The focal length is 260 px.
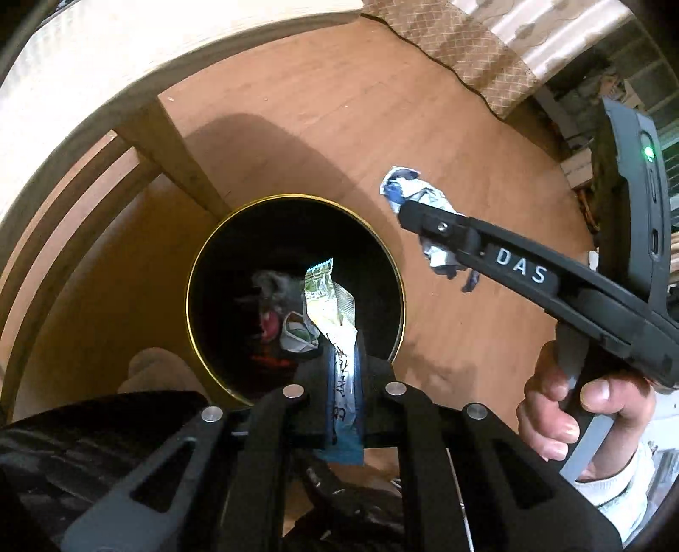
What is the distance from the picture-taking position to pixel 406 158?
84.3 centimetres

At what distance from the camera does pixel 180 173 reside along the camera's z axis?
0.319 metres

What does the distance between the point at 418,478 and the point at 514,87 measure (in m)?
1.843

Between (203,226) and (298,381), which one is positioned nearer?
(298,381)

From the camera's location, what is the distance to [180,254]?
0.552 metres

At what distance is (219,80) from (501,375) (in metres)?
1.482

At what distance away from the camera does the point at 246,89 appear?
2.223ft

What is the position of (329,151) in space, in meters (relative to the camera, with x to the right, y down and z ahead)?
(-0.032, -0.379, 0.734)

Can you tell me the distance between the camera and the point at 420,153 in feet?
2.875

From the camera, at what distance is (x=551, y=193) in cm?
133.6

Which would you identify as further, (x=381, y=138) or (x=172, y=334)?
(x=381, y=138)

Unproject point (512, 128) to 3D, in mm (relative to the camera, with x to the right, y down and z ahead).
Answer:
(1233, -1062, 1355)

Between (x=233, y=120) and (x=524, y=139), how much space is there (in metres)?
1.928

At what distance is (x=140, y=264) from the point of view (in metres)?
0.507

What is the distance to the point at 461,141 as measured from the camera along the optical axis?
101.4 centimetres

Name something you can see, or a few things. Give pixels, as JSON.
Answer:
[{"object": "yellow-green snack wrapper", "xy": [329, 306]}]

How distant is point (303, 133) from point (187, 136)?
35.3 cm

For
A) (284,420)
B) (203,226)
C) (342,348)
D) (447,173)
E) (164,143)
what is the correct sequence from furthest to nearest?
(447,173), (203,226), (164,143), (342,348), (284,420)
